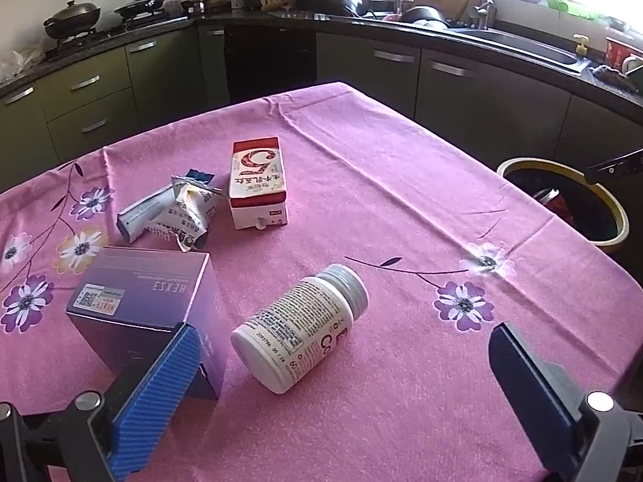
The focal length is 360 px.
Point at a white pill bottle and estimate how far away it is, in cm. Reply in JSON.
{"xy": [296, 331], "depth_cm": 18.8}
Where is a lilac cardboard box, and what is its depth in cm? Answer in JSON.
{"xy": [129, 303], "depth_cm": 15.4}
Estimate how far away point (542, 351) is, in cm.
21.9
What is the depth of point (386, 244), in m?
0.306
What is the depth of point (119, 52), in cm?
126.2
